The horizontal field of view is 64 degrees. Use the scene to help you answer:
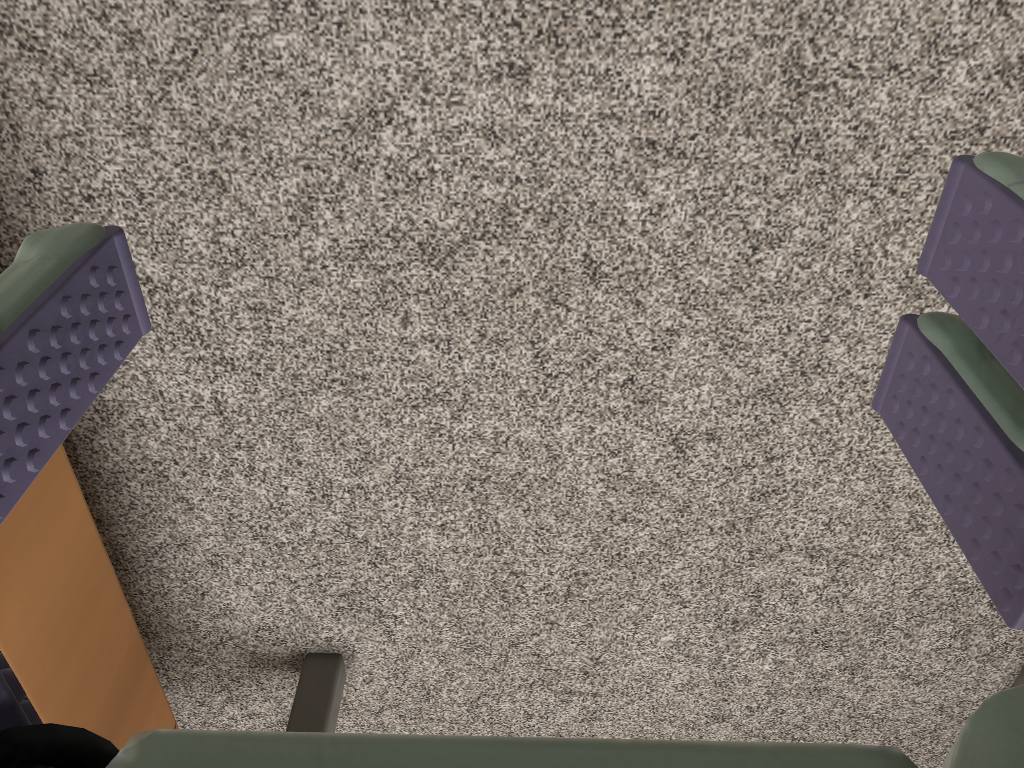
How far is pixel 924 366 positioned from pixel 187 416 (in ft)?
4.478

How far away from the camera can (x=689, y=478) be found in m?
1.412

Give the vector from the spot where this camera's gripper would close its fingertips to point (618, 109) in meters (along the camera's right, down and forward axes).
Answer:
(0.134, -0.334, 0.916)

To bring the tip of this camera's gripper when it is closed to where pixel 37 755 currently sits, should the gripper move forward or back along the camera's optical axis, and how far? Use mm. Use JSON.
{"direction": "back", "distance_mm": 75}

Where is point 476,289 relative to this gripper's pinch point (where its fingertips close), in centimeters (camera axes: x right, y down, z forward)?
(-5.4, -12.2, 107.3)

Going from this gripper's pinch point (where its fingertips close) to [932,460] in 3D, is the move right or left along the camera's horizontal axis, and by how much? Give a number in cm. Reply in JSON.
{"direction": "right", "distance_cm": 6.1}

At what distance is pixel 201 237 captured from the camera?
1.160m

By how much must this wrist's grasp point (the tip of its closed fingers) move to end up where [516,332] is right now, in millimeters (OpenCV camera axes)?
(5, -62, 1115)

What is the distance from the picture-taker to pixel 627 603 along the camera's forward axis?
1.606 meters

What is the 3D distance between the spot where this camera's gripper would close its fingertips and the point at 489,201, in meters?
1.020

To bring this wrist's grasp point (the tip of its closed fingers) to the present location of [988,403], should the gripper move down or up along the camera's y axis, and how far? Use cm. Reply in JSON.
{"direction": "down", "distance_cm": 1.9}

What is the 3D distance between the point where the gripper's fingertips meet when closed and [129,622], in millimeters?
741

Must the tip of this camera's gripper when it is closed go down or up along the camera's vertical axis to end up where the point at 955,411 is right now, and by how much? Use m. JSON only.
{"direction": "down", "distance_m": 0.020}

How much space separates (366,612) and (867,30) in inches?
51.42

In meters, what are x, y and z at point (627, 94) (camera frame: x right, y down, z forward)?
(0.145, -0.365, 1.035)

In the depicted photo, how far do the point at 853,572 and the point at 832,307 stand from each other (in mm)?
599

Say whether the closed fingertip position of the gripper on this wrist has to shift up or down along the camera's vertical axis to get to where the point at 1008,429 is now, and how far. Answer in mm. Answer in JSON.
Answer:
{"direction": "down", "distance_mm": 22}

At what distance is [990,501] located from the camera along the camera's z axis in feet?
0.347

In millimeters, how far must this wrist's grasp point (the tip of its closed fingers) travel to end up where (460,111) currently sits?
982

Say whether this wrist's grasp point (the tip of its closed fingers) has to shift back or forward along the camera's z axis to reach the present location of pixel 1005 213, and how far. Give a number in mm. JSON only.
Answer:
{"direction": "back", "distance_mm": 25}
